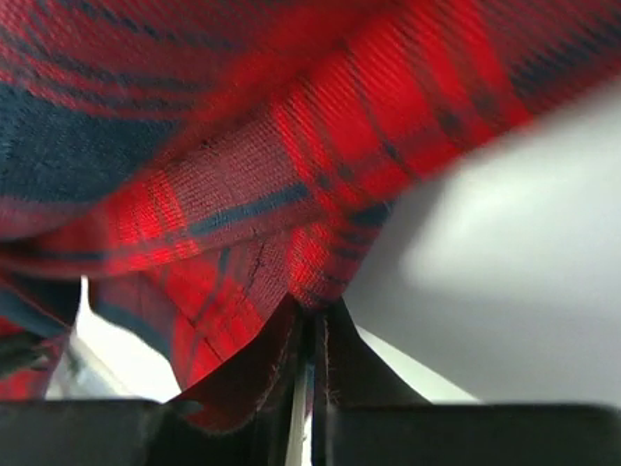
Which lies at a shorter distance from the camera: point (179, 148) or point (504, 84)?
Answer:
Point (504, 84)
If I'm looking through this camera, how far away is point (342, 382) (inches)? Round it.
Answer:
Roughly 3 inches
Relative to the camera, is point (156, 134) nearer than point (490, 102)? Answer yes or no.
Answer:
No
